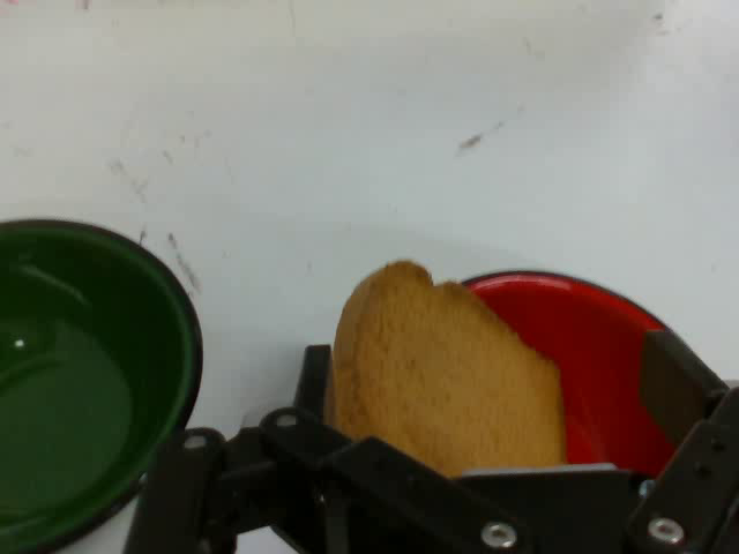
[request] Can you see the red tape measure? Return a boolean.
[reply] false
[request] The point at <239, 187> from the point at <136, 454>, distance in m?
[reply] approx. 0.166 m
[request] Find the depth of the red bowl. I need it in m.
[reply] approx. 0.310 m
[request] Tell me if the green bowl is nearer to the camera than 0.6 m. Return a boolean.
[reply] true
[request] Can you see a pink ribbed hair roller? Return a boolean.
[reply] false
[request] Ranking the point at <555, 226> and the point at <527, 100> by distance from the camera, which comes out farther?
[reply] the point at <527, 100>
